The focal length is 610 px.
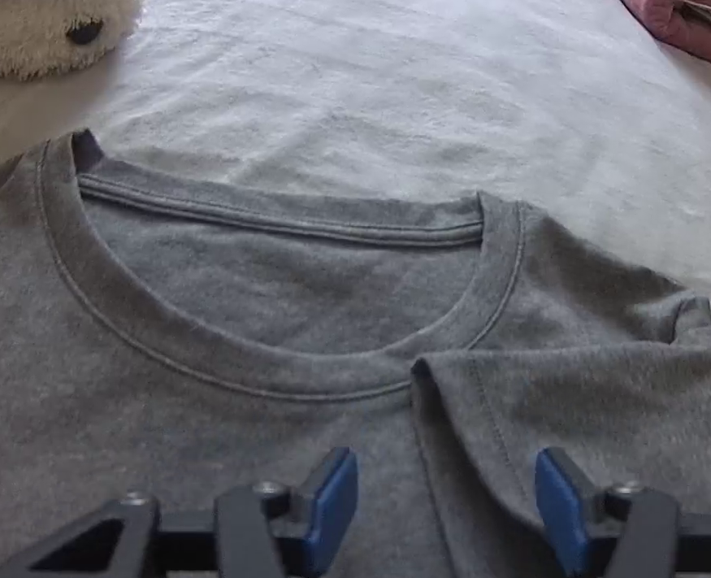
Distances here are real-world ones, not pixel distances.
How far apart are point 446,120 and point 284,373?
0.201 metres

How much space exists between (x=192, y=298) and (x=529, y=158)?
0.685ft

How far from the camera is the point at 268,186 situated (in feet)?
0.835

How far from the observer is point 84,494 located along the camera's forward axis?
0.151 metres

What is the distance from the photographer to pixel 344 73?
33.9 cm

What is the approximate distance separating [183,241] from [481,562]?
150 millimetres

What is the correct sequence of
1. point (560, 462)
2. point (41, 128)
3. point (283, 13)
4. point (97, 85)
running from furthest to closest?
point (283, 13)
point (97, 85)
point (41, 128)
point (560, 462)

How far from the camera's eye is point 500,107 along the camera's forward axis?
0.358m

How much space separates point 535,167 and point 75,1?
0.265m

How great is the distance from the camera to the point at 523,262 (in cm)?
25.3

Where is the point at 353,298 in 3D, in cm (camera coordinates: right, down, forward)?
(-0.1, 0.4, 22.3)

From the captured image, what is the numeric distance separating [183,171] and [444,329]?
0.419 feet

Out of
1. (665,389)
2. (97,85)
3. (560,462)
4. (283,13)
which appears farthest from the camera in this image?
(283,13)

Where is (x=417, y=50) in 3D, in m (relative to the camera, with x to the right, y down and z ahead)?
(0.038, -0.160, 0.384)

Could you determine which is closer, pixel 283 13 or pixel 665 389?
pixel 665 389

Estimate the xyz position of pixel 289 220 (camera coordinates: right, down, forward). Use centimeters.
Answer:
(-2.6, -2.7, 23.9)

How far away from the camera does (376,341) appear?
0.214 metres

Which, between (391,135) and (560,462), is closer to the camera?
(560,462)

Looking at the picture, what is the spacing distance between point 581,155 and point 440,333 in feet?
0.637

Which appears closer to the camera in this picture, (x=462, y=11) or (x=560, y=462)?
(x=560, y=462)

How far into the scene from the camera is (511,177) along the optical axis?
30.6 centimetres

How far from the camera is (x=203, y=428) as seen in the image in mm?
174

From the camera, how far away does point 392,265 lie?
238 mm
